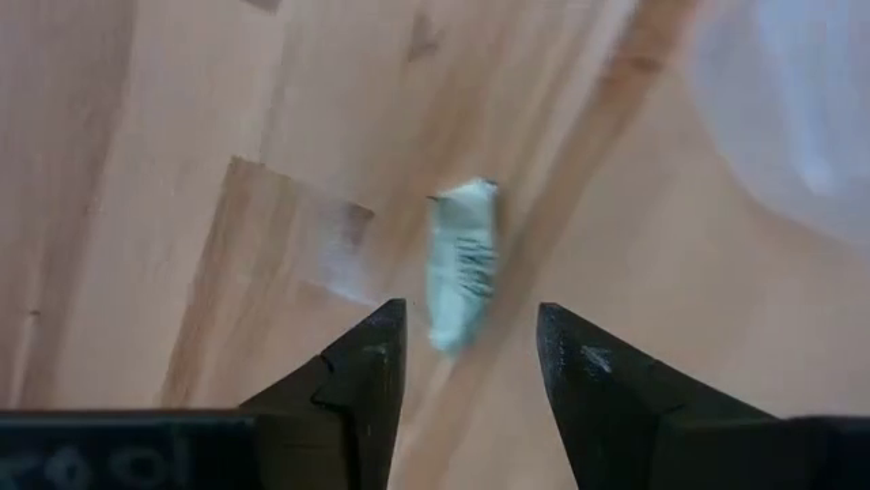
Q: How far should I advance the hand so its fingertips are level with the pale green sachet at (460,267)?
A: Something like 2.9 cm.
